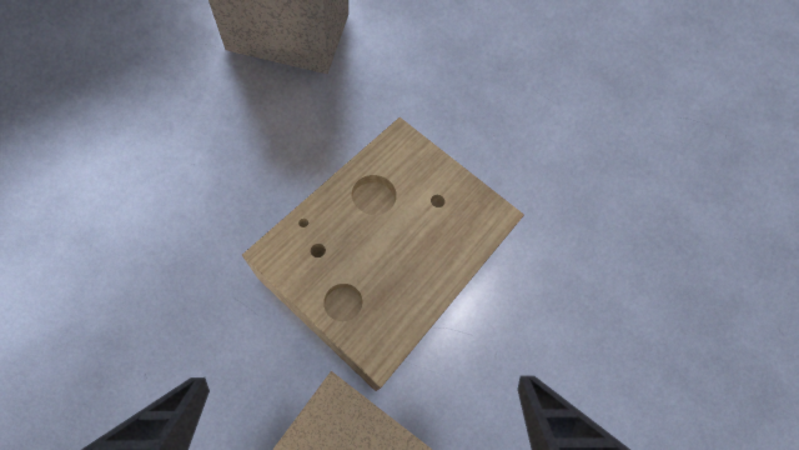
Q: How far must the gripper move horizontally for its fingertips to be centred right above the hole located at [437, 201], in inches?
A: 4.2in
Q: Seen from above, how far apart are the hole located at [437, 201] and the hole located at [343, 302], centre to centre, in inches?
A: 3.0in
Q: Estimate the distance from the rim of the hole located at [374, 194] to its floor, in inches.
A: 0.3in
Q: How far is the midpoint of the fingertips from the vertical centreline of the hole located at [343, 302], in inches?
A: 1.7in
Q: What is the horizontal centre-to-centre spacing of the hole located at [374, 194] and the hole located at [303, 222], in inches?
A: 1.6in
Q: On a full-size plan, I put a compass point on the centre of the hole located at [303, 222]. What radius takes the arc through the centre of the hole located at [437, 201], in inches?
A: 2.9in
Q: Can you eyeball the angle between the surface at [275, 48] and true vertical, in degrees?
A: 0 degrees
